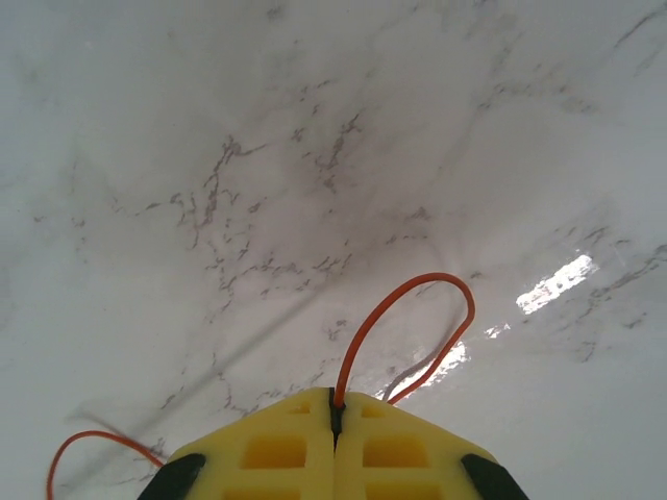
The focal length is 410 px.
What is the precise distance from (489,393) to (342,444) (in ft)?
0.248

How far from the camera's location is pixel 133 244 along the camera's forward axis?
0.129m

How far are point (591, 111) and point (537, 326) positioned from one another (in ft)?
0.191

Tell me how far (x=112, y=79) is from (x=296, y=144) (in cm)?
5.5

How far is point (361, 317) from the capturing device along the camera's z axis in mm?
124

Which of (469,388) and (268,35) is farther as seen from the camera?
(469,388)

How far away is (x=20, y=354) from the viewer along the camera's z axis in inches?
5.89

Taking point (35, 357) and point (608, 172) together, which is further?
point (35, 357)

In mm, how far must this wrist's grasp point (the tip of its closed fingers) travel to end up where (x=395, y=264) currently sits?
44

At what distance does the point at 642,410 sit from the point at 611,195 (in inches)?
2.61

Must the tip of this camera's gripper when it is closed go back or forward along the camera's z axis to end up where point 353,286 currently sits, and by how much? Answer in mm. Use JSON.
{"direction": "forward", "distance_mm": 29}

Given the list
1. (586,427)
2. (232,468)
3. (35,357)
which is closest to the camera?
(232,468)

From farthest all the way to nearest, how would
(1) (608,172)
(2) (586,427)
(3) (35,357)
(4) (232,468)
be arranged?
(3) (35,357) > (2) (586,427) > (1) (608,172) > (4) (232,468)

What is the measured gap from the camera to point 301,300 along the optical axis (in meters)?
0.126

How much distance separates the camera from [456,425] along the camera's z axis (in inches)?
5.16

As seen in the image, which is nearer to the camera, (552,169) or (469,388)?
(552,169)

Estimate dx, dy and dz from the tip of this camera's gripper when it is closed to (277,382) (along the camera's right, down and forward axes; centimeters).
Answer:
(-1.9, 0.8, 4.3)

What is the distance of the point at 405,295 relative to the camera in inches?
4.73

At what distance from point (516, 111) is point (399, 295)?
0.057 metres

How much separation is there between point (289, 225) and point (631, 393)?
111 millimetres

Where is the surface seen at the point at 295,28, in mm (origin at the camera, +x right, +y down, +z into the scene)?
(-10, -57, 103)

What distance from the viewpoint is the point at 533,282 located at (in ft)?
0.372

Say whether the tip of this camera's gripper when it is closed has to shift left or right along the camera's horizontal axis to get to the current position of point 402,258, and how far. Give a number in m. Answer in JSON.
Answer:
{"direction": "right", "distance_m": 0.019}

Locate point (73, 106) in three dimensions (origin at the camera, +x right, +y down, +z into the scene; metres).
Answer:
(-0.075, -0.042, 0.118)

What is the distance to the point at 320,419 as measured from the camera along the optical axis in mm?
75

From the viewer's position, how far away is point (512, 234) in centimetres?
11.0

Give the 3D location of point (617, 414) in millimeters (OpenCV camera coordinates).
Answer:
(84, 48, 121)
